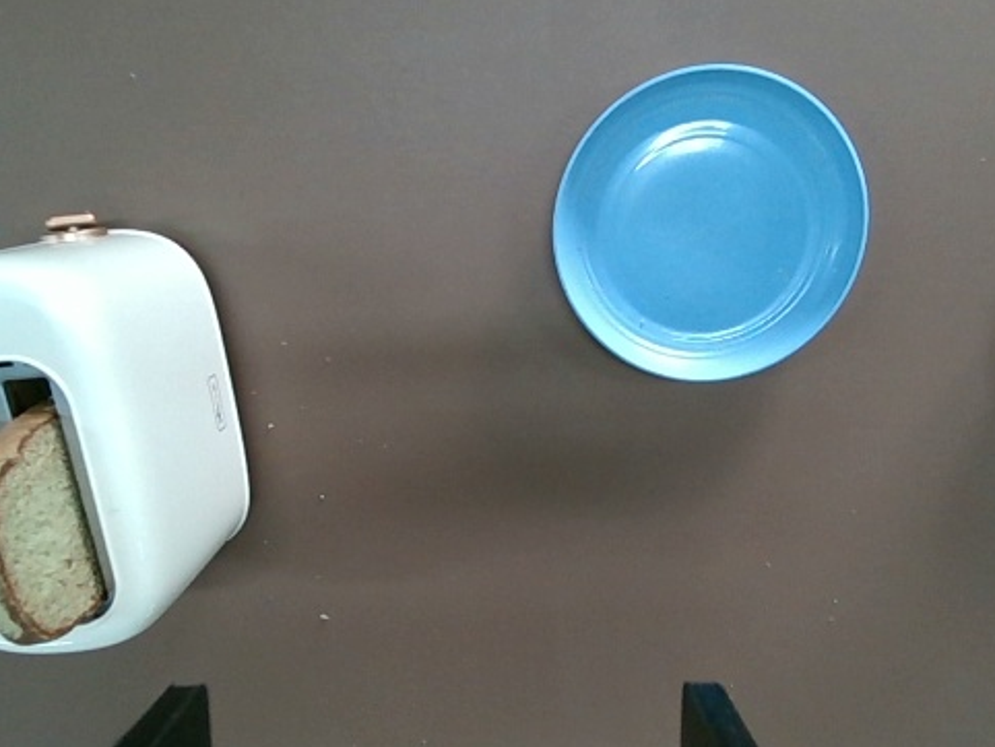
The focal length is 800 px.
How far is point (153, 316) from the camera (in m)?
0.462
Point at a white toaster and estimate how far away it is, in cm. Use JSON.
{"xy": [143, 417], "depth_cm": 43.6}
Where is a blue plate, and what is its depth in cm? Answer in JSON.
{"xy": [711, 221], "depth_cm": 52.4}
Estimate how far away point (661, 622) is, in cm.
61.4
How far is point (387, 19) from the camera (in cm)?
50.1
